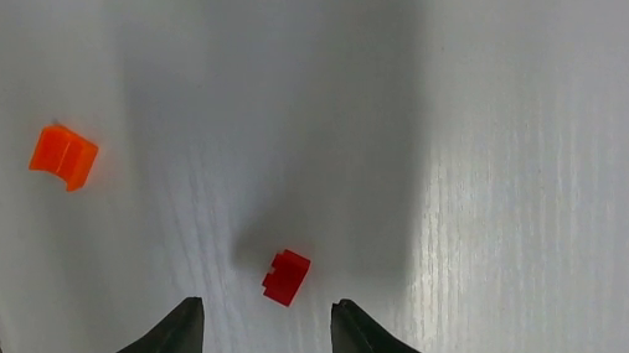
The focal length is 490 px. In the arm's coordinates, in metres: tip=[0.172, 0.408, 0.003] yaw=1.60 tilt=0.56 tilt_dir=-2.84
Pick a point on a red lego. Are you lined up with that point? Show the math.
Red lego: at (287, 274)
Going straight down, the gripper lands at: (274, 287)
Offset right in the picture: about 0.004 m
Offset up in the picture: about 0.005 m
Picture right, in the arm's axes = (cos(yaw), sin(yaw)) = (cos(1.60), sin(1.60)) = (-0.029, 1.000)
Picture up, in the arm's axes = (-sin(yaw), cos(yaw)) = (-1.000, -0.029)
Move = offset right * picture right + offset up * picture up = 0.004 * (-0.029, 1.000) + 0.005 * (-1.000, -0.029) = (-0.005, 0.004) m
New position = tip + move = (0.172, 0.408) + (-0.005, 0.004) = (0.167, 0.412) m
Distance to move = sqrt((-0.005)^2 + 0.004^2) = 0.006 m
Lined up (within 0.02 m)? 0.006 < 0.02, so yes
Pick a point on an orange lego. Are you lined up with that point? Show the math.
Orange lego: at (63, 152)
Going straight down, the gripper lands at: (274, 287)
Offset right in the picture: about -0.070 m
Offset up in the picture: about 0.044 m
Picture right, in the arm's axes = (cos(yaw), sin(yaw)) = (cos(1.60), sin(1.60)) = (-0.029, 1.000)
Picture up, in the arm's axes = (-sin(yaw), cos(yaw)) = (-1.000, -0.029)
Move = offset right * picture right + offset up * picture up = -0.070 * (-0.029, 1.000) + 0.044 * (-1.000, -0.029) = (-0.042, -0.071) m
New position = tip + move = (0.172, 0.408) + (-0.042, -0.071) = (0.130, 0.337) m
Distance to move = sqrt((-0.042)^2 + (-0.071)^2) = 0.082 m
Lined up (within 0.02 m)? 0.082 >= 0.02, so no
